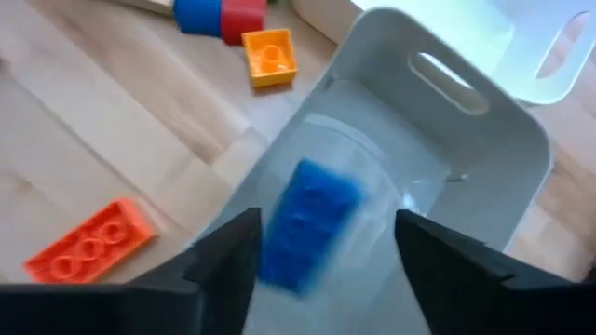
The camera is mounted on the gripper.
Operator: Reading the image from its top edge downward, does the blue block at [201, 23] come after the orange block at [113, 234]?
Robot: No.
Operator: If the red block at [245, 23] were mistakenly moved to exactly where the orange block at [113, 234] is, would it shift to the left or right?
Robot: Left.
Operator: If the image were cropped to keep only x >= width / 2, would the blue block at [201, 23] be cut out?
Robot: Yes.
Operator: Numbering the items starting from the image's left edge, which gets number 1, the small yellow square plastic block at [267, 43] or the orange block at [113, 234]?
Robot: The orange block.
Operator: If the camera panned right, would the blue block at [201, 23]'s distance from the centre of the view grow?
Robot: Yes.
